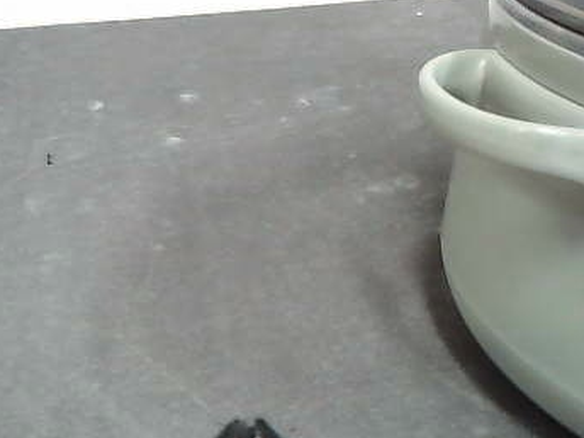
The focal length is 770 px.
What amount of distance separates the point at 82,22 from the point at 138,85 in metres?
0.173

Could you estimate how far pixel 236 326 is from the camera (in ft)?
1.081

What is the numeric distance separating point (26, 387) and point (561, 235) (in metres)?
0.203

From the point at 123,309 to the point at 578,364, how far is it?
19.1cm

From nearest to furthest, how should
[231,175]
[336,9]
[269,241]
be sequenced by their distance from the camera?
[269,241]
[231,175]
[336,9]

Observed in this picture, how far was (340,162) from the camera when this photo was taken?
46.4cm

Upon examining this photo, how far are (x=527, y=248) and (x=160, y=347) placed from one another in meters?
0.153

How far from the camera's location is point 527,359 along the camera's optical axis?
0.846 feet

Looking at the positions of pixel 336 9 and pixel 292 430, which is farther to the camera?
pixel 336 9

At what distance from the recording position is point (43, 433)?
27.4 cm

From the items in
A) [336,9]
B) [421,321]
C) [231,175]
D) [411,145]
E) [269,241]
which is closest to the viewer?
[421,321]

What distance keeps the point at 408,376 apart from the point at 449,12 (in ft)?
1.586

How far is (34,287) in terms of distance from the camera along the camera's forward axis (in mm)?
352

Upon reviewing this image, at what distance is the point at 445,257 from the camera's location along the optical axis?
0.313 meters

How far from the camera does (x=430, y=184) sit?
0.440m

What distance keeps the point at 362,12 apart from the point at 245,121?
0.251 m

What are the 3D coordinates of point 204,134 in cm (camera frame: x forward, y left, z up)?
(49.9, 5.6, 5.4)

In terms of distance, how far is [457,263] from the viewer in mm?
295

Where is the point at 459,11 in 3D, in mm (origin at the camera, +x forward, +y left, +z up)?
(716, -147, 183)

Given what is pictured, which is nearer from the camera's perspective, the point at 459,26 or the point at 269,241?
the point at 269,241

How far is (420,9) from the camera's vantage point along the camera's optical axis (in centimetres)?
72.4

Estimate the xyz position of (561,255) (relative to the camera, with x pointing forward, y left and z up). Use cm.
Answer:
(23.1, -7.9, -1.1)

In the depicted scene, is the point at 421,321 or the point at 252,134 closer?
the point at 421,321
